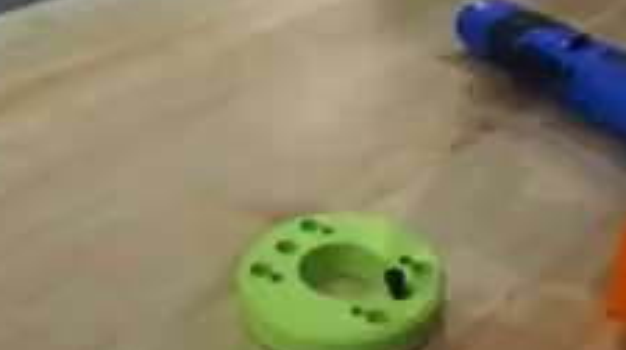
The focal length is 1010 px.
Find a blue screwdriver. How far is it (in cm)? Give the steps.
Pixel: (599, 79)
Edges: (564, 107), (597, 40)
Size in the image = √((597 − 564)² + (107 − 40)²) = 75 px
Real size ≈ 4.2 cm
Depth = focal length × real size / size in the image = 1010 × 4.2 / 75 = 56.6 cm
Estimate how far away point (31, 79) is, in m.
0.594
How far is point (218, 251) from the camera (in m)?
0.473
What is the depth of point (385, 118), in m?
0.585
